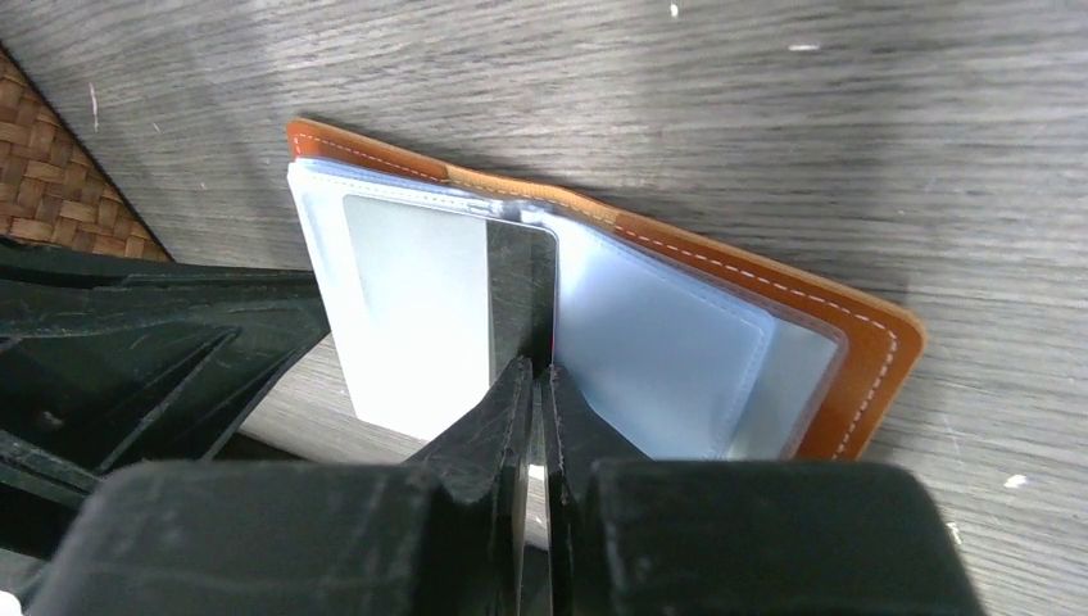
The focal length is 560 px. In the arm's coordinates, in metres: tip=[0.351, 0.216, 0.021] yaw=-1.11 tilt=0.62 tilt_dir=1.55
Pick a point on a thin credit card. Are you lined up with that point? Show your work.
Thin credit card: pixel (521, 289)
Spot straight below the gripper: (551, 356)
Offset right in the image ≈ -0.003 m
Offset up in the image ≈ 0.027 m
Image right, in the arm's axes = (cos(yaw), sin(yaw)) = (cos(-1.11), sin(-1.11)) = (0.445, -0.896)
Image up, in the arm's axes = (-sin(yaw), cos(yaw)) = (0.896, 0.445)
Move = offset right × image right + offset up × image up = -0.003 × (0.445, -0.896) + 0.027 × (0.896, 0.445) = (0.023, 0.015) m
Target = tip + move = (0.351, 0.216) + (0.023, 0.015) = (0.374, 0.231) m
Distance to move = √(0.023² + 0.015²) = 0.027 m
Lined up (within 0.02 m)? 0.027 ≥ 0.02, so no
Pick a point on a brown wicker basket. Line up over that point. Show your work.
Brown wicker basket: pixel (45, 180)
Spot straight below the gripper: (551, 356)
Offset right in the image ≈ -0.227 m
Offset up in the image ≈ 0.012 m
Image right, in the arm's axes = (cos(yaw), sin(yaw)) = (cos(-1.11), sin(-1.11)) = (0.445, -0.896)
Image up, in the arm's axes = (-sin(yaw), cos(yaw)) = (0.896, 0.445)
Move = offset right × image right + offset up × image up = -0.227 × (0.445, -0.896) + 0.012 × (0.896, 0.445) = (-0.090, 0.209) m
Target = tip + move = (0.351, 0.216) + (-0.090, 0.209) = (0.261, 0.425) m
Distance to move = √((-0.090)² + 0.209²) = 0.228 m
Lined up before moving (within 0.02 m)? 0.228 ≥ 0.02, so no
